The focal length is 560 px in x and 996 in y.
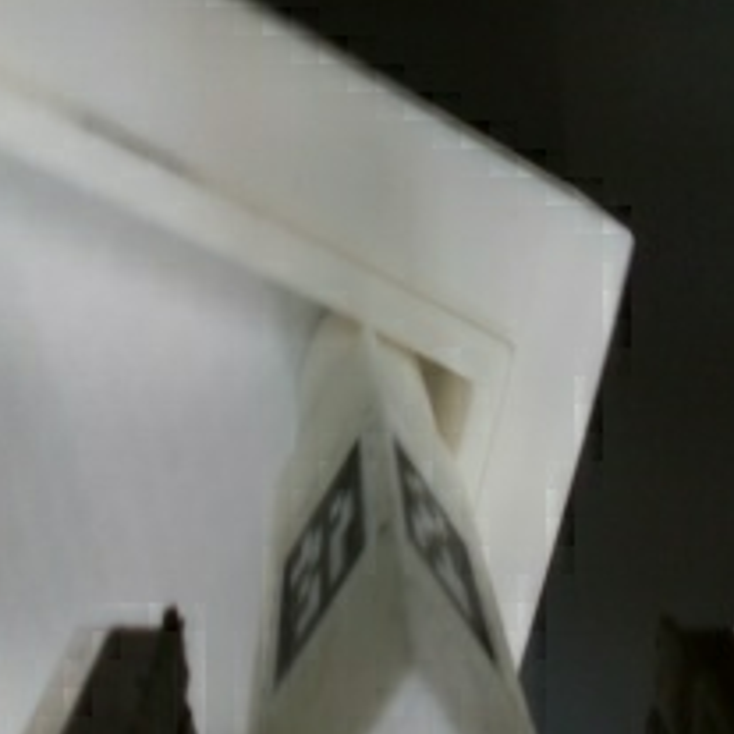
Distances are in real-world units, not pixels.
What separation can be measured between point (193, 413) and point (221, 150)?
0.170 feet

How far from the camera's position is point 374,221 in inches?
4.54

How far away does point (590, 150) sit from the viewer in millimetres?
145

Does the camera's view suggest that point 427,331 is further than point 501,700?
Yes

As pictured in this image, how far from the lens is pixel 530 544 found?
13.3 cm

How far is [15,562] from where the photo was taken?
153mm

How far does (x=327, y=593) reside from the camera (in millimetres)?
81

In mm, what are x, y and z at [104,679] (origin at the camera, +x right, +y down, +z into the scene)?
(-34, 23, 73)

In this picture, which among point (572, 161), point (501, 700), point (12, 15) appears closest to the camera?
point (501, 700)

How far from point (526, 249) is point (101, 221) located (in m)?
0.100

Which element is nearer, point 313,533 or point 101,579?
point 313,533

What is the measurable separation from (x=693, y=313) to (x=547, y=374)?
0.061 metres

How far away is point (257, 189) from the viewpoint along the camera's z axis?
113mm

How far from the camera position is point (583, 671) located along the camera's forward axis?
0.179 metres

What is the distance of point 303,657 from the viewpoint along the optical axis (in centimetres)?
7.9

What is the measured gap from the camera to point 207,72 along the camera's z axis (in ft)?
0.353

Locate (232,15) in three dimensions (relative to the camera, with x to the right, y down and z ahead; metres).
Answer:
(-0.025, -0.037, 0.106)

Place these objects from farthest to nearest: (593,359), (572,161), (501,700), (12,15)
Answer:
(572,161) → (593,359) → (12,15) → (501,700)

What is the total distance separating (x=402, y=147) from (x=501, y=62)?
41 mm

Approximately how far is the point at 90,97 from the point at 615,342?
0.134m

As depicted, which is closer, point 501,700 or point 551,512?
point 501,700

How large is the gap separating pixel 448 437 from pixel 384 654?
0.225ft

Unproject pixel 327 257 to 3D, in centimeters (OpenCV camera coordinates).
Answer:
(-0.8, -1.3, 11.6)
